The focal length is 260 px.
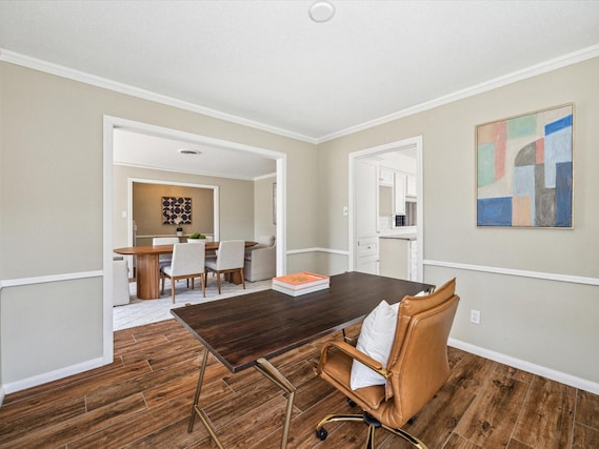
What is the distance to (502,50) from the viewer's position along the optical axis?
185cm

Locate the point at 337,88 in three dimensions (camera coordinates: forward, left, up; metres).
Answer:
(2.40, -0.35, 1.25)

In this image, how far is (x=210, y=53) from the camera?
188 centimetres

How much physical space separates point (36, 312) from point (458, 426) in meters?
2.99

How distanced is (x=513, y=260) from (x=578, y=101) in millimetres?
1251

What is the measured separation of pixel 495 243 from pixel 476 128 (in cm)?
104

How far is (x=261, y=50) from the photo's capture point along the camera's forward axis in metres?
1.85

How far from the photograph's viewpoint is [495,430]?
4.94ft

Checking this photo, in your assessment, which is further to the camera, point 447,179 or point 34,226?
point 447,179

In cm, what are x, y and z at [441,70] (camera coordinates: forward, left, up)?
(210, -115, 124)

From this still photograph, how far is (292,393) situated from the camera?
3.30 feet

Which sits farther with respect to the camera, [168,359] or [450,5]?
[168,359]

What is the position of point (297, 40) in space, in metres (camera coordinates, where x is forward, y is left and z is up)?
(1.74, 0.01, 1.23)

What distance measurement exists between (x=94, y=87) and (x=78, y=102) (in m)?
0.18

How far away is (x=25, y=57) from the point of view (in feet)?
6.22

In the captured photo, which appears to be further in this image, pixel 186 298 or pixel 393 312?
pixel 186 298

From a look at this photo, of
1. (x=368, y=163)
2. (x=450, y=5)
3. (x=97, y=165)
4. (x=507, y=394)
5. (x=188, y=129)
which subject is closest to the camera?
(x=450, y=5)

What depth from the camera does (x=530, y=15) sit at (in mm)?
1525

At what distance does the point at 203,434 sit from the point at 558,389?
96.1 inches

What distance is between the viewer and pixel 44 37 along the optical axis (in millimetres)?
1720

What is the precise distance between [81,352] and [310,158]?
10.8 ft

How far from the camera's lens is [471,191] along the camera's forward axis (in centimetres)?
239

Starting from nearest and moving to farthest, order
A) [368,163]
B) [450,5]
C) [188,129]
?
[450,5]
[188,129]
[368,163]
